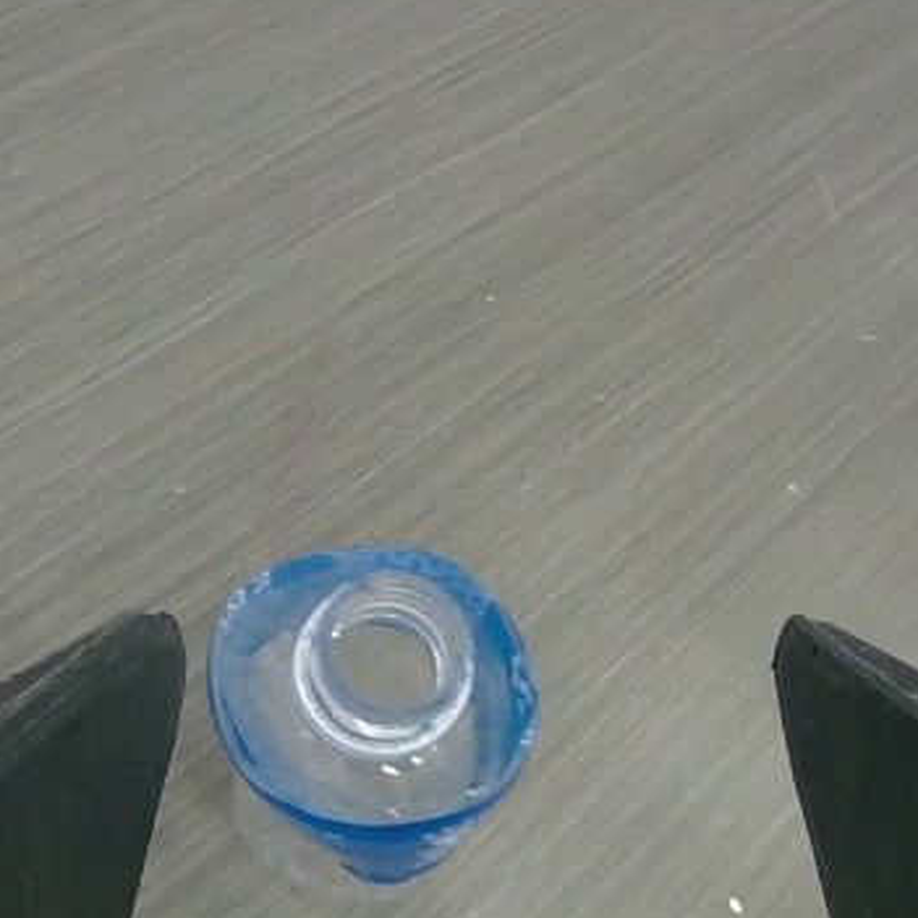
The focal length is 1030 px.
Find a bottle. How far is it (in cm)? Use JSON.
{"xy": [370, 668], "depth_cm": 17.9}
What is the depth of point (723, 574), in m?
0.419
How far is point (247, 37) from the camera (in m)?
0.471
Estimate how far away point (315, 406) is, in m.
0.407
